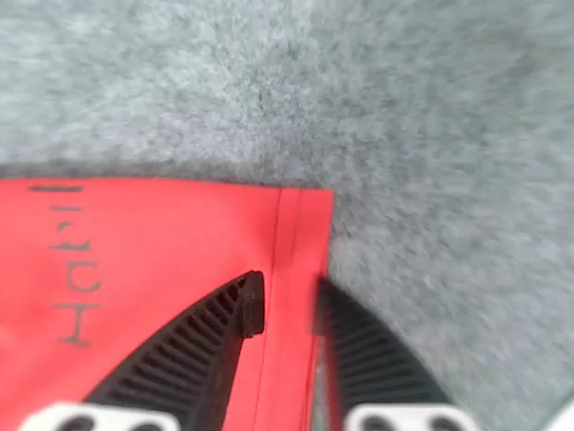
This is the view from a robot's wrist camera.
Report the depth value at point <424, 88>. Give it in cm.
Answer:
13.1
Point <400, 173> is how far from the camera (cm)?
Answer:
13.8
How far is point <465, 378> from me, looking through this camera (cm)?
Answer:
15.7
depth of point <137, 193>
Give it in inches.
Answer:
5.3
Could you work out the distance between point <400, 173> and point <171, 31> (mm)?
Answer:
85
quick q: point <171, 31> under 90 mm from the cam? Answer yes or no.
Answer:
no
